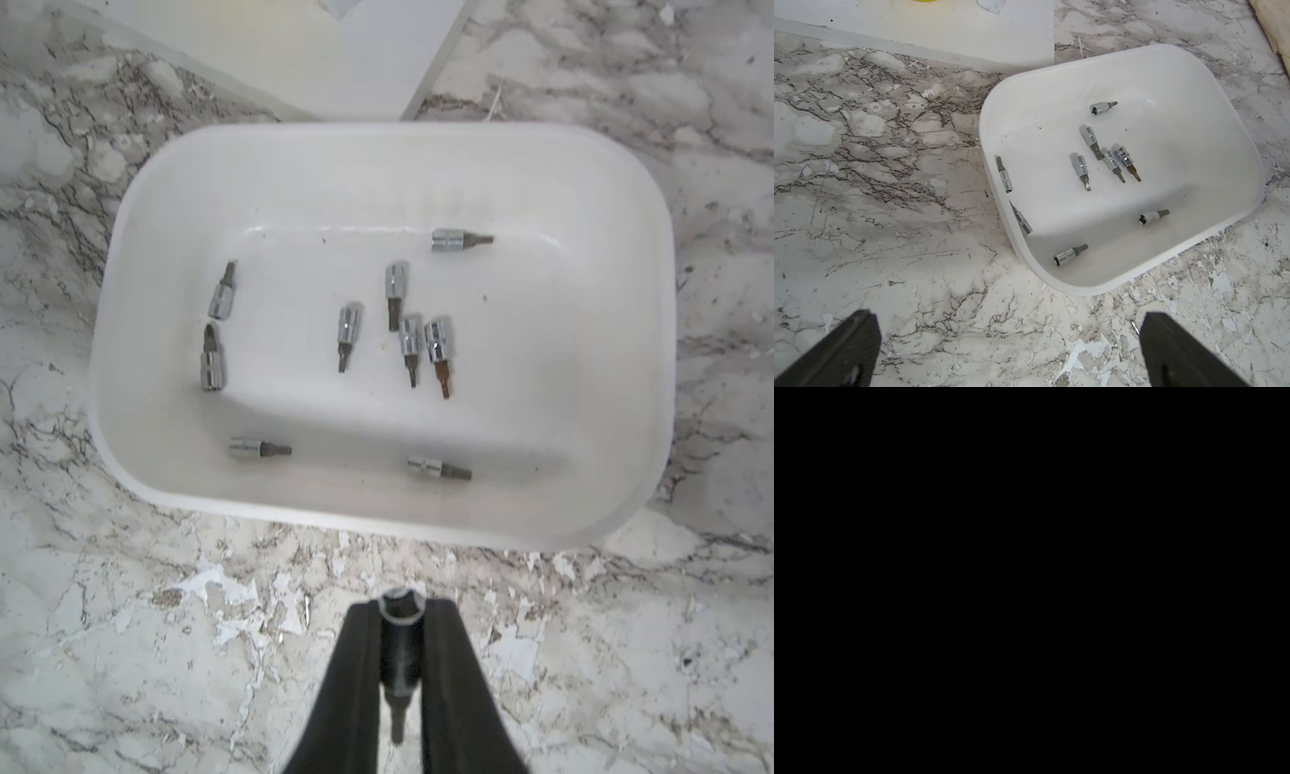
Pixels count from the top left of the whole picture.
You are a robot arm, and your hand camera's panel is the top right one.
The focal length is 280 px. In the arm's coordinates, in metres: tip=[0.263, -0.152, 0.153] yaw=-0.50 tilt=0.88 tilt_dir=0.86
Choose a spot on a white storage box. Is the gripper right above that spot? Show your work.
White storage box: at (1210, 92)
Spot straight below the gripper: (965, 303)
Error right in the picture ≈ 0.228 m
Error up in the picture ≈ 0.179 m
Picture right, in the arm's axes = (cos(yaw), sin(yaw)) = (cos(-0.50), sin(-0.50)) = (0.878, -0.479)
Picture up, in the arm's axes = (-sin(yaw), cos(yaw)) = (0.479, 0.878)
Move = error right * picture right + error up * picture up = 0.228 * (0.878, -0.479) + 0.179 * (0.479, 0.878) = (0.286, 0.048) m
Goal = tip + move = (0.263, -0.152) + (0.286, 0.048) = (0.549, -0.104) m
Length of the move = sqrt(0.286^2 + 0.048^2) = 0.290 m
Lined up (within 0.02 m)? 0.290 >= 0.02, so no
